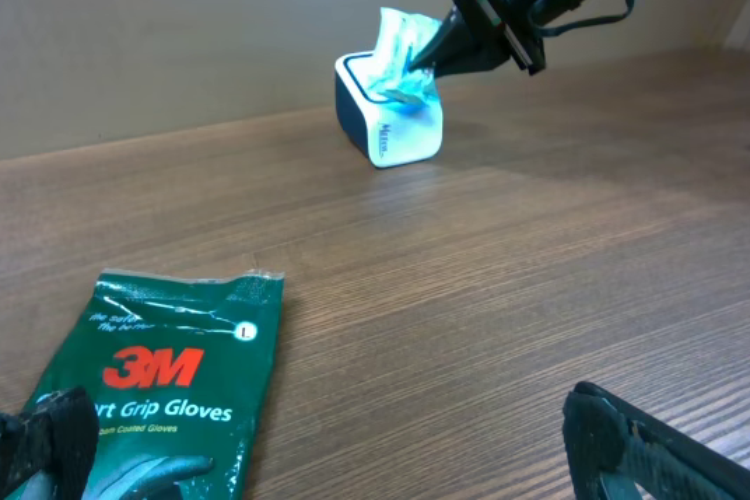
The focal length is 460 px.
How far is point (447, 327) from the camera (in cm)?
31.0
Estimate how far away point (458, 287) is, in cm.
34.1
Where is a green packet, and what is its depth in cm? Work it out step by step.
Position in the image: (168, 348)
Endpoints: (38, 384), (266, 386)
Size in pixels = sqrt((266 - 38)^2 + (386 - 384)^2) = 228 px
Actual size: about 13.6 cm
Distance from the camera = focal length * actual size / size in pixels = 460 * 13.6 / 228 = 27.4 cm
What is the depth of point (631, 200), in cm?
42.9
